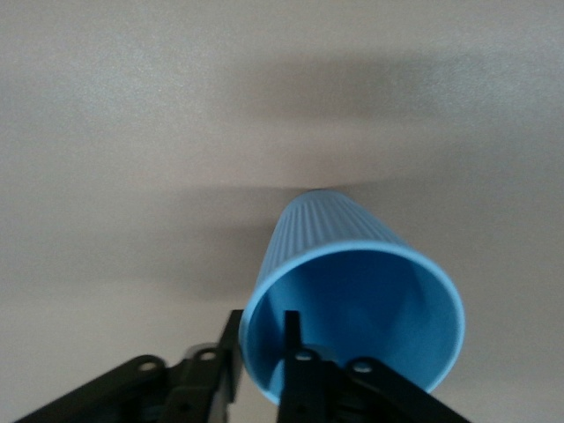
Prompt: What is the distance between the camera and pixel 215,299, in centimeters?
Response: Approx. 24.3 cm.

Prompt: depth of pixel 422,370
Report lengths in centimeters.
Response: Approx. 13.8 cm.

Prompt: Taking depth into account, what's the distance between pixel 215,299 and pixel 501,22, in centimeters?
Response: Approx. 24.3 cm.

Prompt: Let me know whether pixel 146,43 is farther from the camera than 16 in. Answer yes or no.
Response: No.

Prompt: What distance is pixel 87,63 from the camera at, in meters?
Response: Approx. 0.187 m.

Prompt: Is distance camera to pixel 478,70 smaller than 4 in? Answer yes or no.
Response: No.

